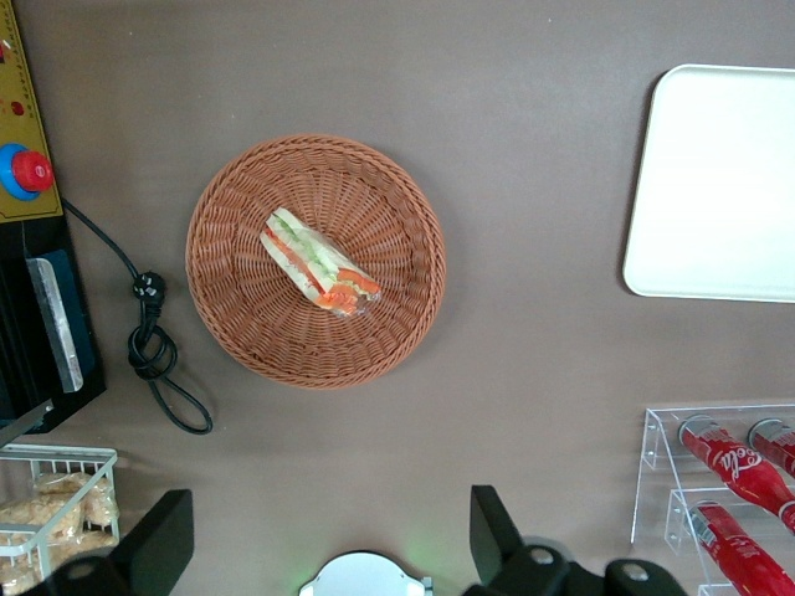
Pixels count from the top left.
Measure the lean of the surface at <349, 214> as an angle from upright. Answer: 88°.
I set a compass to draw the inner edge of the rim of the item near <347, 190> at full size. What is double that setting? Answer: 0.274 m.
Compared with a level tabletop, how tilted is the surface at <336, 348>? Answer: 34°.
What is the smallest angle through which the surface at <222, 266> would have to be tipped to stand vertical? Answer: 41°.
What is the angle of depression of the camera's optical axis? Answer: 77°.
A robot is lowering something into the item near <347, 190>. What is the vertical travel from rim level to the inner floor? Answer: 0.048 m.
